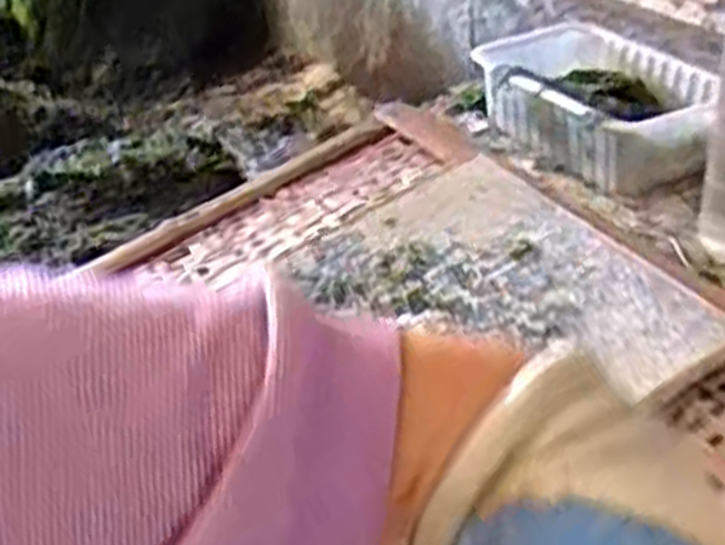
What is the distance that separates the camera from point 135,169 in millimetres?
1329

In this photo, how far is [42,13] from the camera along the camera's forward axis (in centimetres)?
206.7

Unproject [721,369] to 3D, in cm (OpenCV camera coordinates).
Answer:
(24.7, 6.7, 71.4)

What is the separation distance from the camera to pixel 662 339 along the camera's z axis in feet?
2.353

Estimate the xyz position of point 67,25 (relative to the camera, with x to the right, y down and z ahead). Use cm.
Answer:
(-61.6, -51.7, 212.1)

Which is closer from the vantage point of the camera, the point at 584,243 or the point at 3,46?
the point at 584,243

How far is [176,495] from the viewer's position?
9.48 inches

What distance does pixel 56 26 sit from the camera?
7.005 feet

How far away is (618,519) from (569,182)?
821mm

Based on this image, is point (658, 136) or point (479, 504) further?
point (658, 136)

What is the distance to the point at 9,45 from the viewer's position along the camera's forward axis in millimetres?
2124

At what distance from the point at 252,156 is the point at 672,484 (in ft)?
4.714

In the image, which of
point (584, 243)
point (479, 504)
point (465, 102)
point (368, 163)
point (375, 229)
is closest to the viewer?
point (479, 504)

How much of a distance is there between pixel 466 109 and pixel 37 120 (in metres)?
0.808

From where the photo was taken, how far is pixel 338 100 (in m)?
1.773

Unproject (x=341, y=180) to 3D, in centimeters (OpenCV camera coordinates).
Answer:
(-2.2, -9.6, 107.3)

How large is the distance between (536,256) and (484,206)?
8.6 centimetres

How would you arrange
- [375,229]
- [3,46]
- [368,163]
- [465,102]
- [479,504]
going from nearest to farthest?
1. [479,504]
2. [375,229]
3. [368,163]
4. [465,102]
5. [3,46]

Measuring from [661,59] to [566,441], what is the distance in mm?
950

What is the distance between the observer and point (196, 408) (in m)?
0.244

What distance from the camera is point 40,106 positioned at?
170.5 centimetres

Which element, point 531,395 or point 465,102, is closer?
point 531,395

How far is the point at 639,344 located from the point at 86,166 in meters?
0.843
